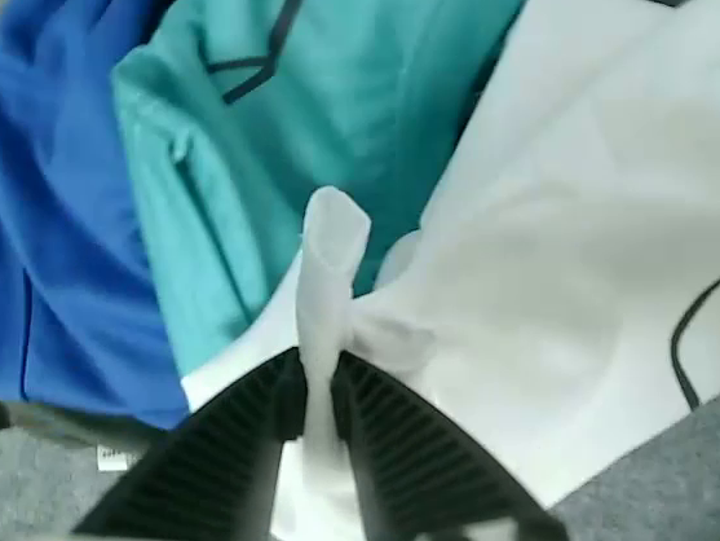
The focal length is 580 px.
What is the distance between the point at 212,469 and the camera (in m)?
0.091

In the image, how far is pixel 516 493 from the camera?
84 millimetres

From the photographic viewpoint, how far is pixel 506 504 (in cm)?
8.3

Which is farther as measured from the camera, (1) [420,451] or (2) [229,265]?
(2) [229,265]

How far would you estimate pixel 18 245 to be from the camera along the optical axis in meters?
0.164

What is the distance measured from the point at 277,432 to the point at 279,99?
0.085 metres

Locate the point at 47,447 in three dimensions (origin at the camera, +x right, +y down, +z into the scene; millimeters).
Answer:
(-141, 80, 264)

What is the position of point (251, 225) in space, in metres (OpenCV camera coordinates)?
(-0.027, -0.011, 0.146)

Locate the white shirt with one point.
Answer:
[587, 250]

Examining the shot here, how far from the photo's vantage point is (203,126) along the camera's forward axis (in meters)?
0.138

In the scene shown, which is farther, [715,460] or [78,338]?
[715,460]

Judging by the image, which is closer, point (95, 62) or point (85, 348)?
point (95, 62)

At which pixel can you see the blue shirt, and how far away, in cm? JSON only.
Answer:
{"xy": [45, 211], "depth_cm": 16.6}

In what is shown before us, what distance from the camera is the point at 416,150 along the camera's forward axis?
0.170 metres

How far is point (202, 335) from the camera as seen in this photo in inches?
6.29

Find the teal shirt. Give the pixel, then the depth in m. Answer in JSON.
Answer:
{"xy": [367, 96], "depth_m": 0.159}

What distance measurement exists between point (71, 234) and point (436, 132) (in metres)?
0.109

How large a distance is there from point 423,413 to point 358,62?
0.096 metres

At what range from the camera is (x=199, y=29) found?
141 mm

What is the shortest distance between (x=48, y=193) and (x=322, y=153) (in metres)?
0.080
